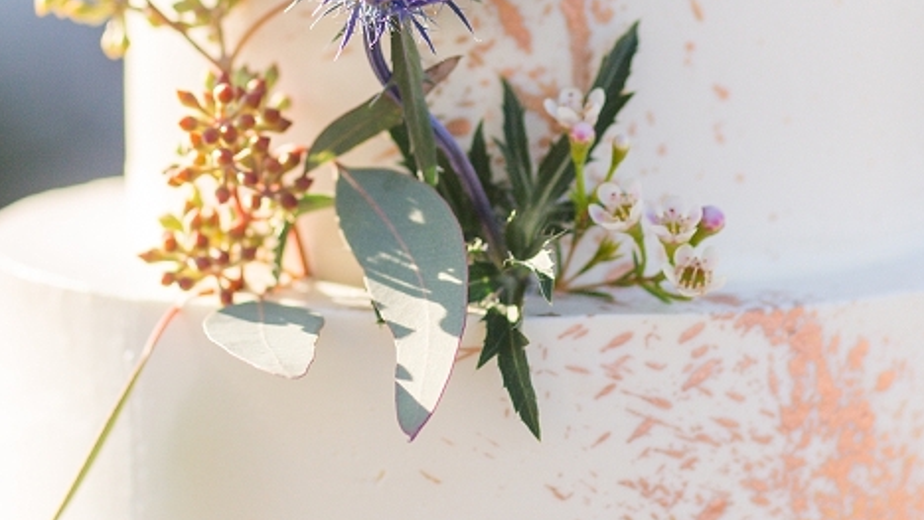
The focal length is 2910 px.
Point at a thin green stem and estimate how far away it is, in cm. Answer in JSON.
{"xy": [89, 461], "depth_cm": 51.3}
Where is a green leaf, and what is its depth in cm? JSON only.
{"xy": [409, 277], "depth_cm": 48.8}
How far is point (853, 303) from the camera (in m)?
0.537
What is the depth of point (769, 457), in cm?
53.0
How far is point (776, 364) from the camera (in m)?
0.530
